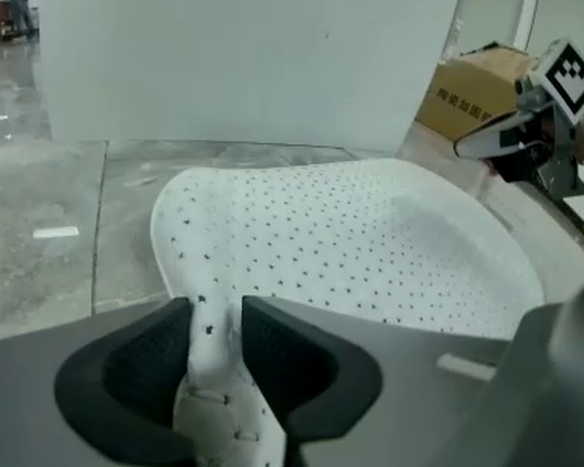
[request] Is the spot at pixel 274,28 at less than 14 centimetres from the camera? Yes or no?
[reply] No
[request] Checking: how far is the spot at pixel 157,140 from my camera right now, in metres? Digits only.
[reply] 0.235
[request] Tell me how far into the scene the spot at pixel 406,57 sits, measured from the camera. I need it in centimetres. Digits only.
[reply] 35.1
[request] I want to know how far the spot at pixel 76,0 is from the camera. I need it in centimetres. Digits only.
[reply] 7.7
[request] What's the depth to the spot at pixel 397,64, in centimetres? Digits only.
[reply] 35.2
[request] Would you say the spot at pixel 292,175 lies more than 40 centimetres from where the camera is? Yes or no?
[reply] No
